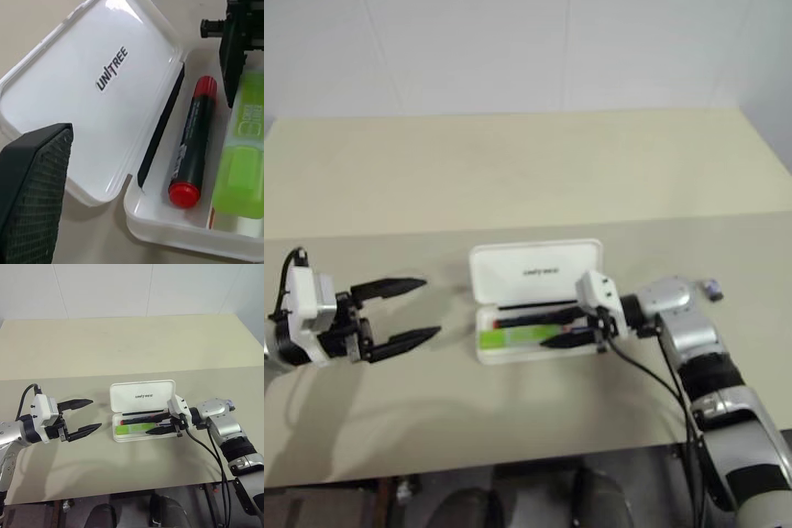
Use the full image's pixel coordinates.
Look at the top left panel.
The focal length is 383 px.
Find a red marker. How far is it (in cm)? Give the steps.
Position in the image: (190, 140)
Endpoints: (182, 138), (206, 144)
Span in the image = sqrt((206 - 182)^2 + (144 - 138)^2) = 25 px
Actual span: about 1.6 cm
Depth = focal length * actual span / span in the image = 383 * 1.6 / 25 = 24.5 cm
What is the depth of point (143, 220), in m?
0.21
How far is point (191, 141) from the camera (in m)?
0.25
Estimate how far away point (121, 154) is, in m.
0.25
